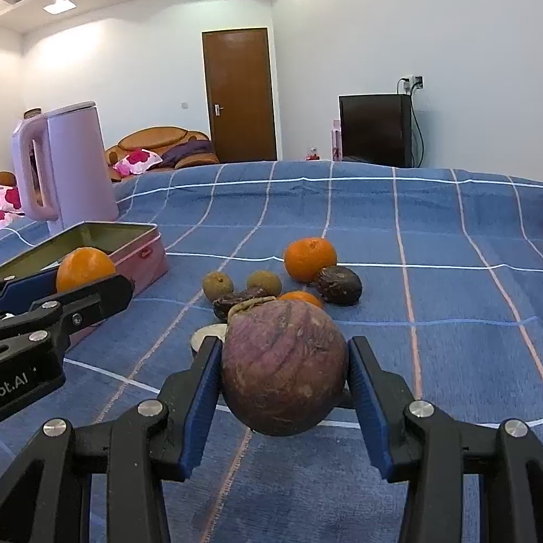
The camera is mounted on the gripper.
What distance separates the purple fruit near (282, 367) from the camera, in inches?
3.7 inches.

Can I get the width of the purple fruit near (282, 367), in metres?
0.040 metres.

